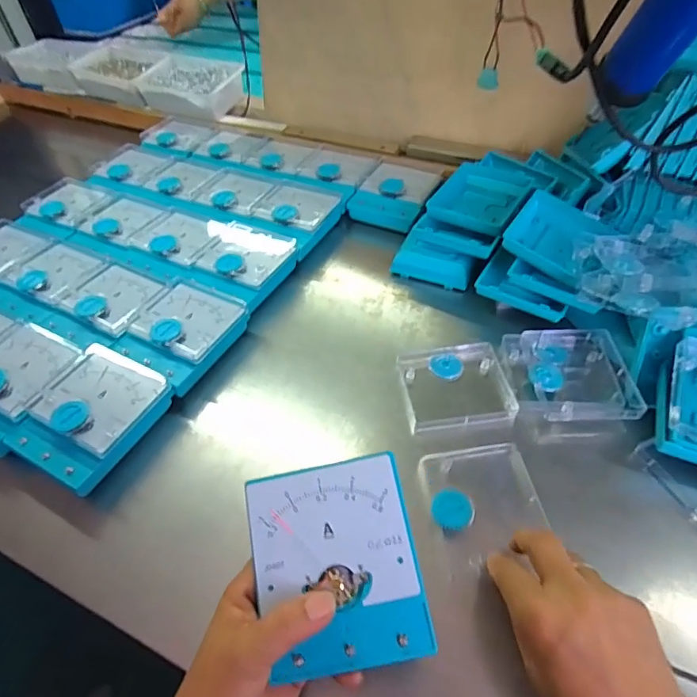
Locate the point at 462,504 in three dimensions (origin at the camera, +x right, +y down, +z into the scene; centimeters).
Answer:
(9.0, 12.3, 36.2)

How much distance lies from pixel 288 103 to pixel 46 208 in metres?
0.401

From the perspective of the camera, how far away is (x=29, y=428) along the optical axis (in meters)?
0.407

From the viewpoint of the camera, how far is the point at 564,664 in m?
0.242

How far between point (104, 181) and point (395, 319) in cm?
49.9

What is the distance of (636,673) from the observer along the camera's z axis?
23.6 centimetres

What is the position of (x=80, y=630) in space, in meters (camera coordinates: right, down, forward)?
(-0.694, 0.731, 1.188)

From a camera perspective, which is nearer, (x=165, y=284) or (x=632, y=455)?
(x=632, y=455)

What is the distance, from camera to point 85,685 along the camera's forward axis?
1.162m

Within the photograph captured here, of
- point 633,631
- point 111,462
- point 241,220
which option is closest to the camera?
point 633,631

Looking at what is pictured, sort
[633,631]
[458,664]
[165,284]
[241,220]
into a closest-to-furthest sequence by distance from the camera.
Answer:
1. [633,631]
2. [458,664]
3. [165,284]
4. [241,220]

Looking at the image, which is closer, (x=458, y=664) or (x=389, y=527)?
(x=389, y=527)

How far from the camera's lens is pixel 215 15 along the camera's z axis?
1047 mm

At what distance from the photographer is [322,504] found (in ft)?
0.923

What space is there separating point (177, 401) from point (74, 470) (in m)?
0.103

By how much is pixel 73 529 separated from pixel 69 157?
1073 millimetres

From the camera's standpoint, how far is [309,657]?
262 millimetres

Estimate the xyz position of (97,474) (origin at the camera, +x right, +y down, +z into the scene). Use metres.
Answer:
(-0.212, 0.106, 0.386)

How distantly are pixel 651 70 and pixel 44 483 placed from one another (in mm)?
577

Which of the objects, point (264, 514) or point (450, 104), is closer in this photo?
point (264, 514)

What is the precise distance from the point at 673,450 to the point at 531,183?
0.350m

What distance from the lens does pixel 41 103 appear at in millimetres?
899

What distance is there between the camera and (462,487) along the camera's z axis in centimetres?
38.2
